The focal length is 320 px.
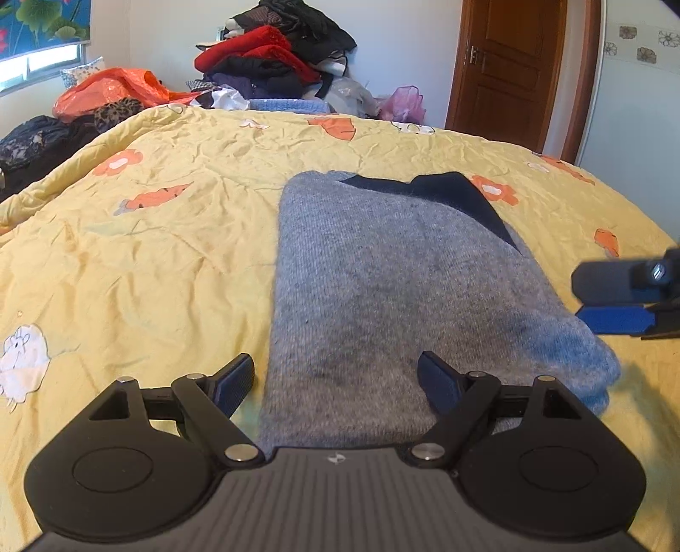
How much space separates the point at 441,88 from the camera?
1.979 meters

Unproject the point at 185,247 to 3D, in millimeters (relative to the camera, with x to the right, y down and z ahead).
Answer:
(-123, -29, 239)

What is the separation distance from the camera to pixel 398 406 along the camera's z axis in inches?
5.01

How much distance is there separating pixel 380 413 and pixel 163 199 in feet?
1.016

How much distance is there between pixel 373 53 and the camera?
1.855 m

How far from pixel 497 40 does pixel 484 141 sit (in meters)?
1.917

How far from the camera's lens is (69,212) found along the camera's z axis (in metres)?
0.276

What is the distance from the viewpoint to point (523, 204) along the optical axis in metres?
0.379

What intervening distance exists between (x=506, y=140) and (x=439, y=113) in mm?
608

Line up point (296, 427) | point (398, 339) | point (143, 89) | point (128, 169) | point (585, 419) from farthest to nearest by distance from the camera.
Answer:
point (143, 89) → point (128, 169) → point (398, 339) → point (296, 427) → point (585, 419)

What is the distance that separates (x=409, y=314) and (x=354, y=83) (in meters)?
1.997

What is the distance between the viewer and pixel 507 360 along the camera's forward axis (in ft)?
0.466

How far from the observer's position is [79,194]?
32.3 centimetres

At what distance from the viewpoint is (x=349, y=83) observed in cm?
167.0

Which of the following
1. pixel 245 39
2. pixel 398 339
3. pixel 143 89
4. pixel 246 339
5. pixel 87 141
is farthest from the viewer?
pixel 245 39

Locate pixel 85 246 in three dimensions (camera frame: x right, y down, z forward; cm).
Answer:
(-23.5, -3.4, 22.9)

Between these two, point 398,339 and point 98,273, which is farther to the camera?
point 98,273

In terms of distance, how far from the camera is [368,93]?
5.804 ft

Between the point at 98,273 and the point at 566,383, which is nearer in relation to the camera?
the point at 566,383

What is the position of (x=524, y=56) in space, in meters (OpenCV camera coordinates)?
(1.439, -1.734, 1.642)

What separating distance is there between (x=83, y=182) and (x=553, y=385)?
0.570 metres

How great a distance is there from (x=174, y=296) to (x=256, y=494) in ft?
0.590
